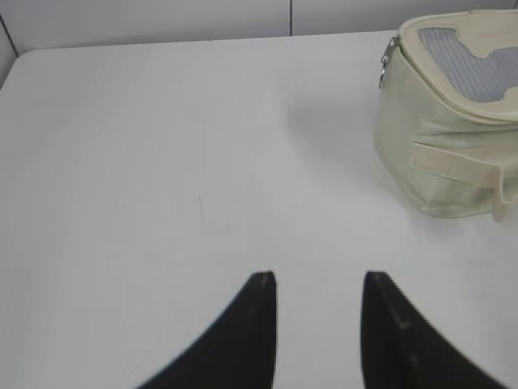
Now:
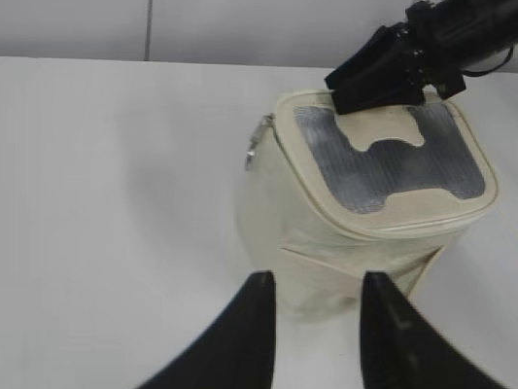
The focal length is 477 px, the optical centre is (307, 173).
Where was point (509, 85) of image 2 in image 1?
out of view
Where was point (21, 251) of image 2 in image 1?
[215, 167]
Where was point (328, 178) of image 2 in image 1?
[451, 77]
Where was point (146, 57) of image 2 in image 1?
[290, 33]
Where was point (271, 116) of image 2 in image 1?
[398, 37]
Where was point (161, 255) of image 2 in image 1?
[315, 170]
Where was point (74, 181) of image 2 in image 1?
[245, 122]
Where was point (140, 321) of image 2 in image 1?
[304, 213]
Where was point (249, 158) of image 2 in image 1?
[381, 77]
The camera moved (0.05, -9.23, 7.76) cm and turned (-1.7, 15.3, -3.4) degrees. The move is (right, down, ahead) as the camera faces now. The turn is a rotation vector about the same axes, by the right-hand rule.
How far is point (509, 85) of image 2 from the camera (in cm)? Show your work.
Match in image 1: out of view, so can't triangulate
Depth ≈ 80.6 cm
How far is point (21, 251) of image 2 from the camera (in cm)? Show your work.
Match in image 1: (215, 167)
Lens distortion: small
Corrected for the turn = (215, 167) rotated by (1.7, -15.3, 3.4) degrees = (73, 142)
Parallax in y = 142 − 251 = -109 px
Pixels from centre = 142 − 173 = -31 px
Depth = (focal length × move down − pixels from centre × move ahead) ÷ parallax = (477 × (-9.23) − (-31) × 7.76) ÷ (-109) = (-4402.71 − (-240.56)) ÷ (-109) = -4162.15 ÷ (-109) = 38.2 cm
